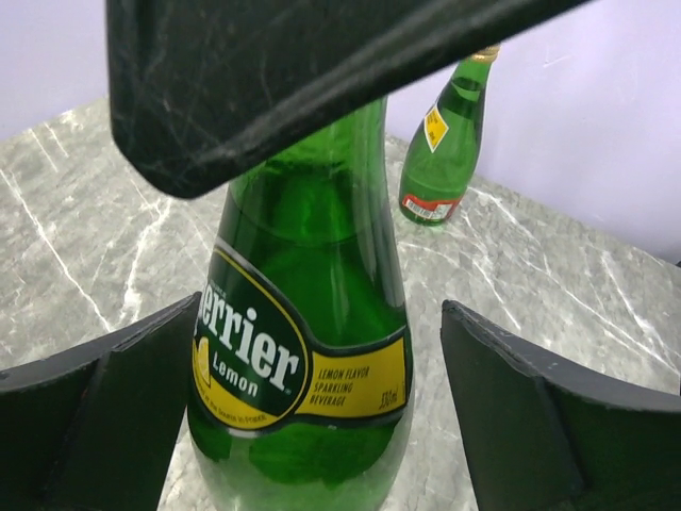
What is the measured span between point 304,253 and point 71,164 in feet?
1.551

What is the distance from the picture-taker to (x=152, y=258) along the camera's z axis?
0.380 meters

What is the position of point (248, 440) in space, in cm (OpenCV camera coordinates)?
(-2.0, 4.0, 9.2)

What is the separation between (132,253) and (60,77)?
26.9cm

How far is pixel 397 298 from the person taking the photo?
0.303ft

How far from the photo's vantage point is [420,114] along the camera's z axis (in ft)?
1.749

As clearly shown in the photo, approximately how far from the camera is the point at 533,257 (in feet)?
1.436

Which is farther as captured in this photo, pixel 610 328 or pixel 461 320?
pixel 610 328

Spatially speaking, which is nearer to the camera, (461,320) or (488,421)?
(488,421)

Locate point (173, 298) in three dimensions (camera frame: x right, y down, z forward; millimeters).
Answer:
(-141, 35, 355)

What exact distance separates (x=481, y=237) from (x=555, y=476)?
39.9cm

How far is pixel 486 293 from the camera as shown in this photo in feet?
1.310

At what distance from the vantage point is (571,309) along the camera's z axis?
15.74 inches

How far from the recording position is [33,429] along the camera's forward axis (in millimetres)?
66

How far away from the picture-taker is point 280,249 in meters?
0.078

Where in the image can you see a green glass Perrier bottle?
(304, 350)

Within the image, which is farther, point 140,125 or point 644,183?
point 644,183

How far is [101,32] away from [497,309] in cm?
55.4
